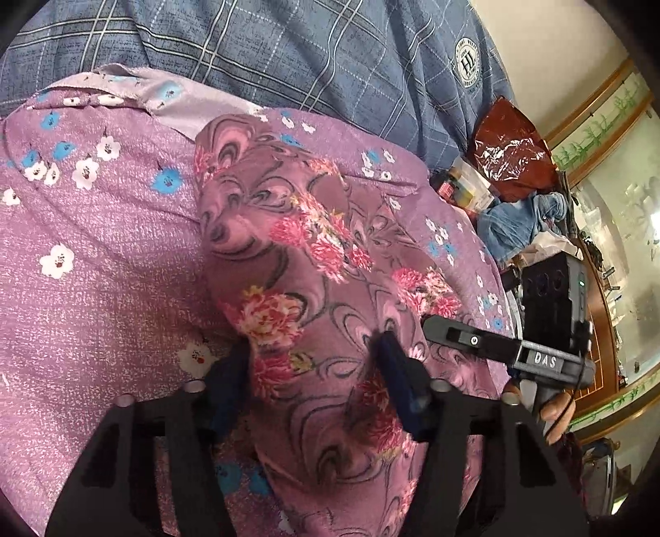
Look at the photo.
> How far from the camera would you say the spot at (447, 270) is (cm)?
Maybe 31.1 cm.
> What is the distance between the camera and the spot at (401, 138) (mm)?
It's roughly 398 mm from the lens.
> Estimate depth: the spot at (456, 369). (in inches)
The depth is 5.9 in.
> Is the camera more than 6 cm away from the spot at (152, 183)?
Yep
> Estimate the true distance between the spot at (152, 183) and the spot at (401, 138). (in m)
Roughly 0.414 m in a straight line.
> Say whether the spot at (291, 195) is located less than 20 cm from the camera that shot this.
Yep
